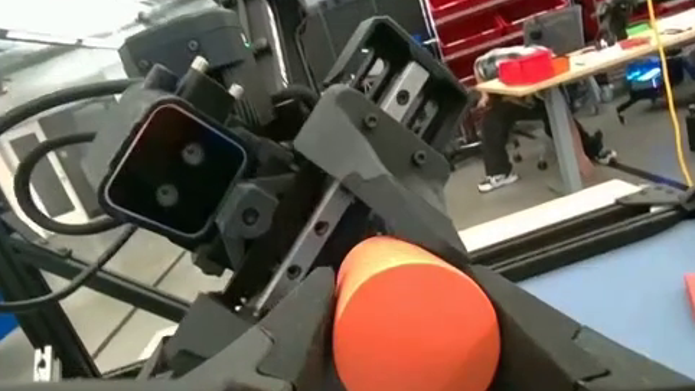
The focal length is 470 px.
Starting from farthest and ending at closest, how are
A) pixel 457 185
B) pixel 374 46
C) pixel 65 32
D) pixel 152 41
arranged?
pixel 65 32
pixel 457 185
pixel 152 41
pixel 374 46

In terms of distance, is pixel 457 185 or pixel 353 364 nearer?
pixel 353 364

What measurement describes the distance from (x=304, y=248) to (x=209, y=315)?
0.044 m

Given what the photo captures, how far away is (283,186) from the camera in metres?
0.187

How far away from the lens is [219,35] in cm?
23.5

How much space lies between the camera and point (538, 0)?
11.923 feet

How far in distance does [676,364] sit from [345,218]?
0.301m

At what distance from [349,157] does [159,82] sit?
0.270ft

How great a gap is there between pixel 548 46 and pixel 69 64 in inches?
170.17

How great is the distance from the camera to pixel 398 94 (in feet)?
0.642

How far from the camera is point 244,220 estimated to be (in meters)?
0.184

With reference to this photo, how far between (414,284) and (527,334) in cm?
1.9

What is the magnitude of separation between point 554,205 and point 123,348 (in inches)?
111.53

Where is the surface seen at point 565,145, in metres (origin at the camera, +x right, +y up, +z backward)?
(1.151, 0.265, -2.433)

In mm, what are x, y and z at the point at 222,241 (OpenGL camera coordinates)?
(-50, -19, -187)

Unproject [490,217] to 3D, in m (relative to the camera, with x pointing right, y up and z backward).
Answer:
(0.833, -0.127, -2.689)

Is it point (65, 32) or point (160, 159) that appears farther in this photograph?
point (65, 32)

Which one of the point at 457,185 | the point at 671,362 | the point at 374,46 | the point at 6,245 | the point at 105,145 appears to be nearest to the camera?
the point at 105,145

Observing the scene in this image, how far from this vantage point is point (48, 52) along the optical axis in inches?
174.76

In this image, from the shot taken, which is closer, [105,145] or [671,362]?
[105,145]

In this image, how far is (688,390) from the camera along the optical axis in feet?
0.134

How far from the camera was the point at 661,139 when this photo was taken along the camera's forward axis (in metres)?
2.897

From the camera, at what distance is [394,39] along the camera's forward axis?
0.631 feet
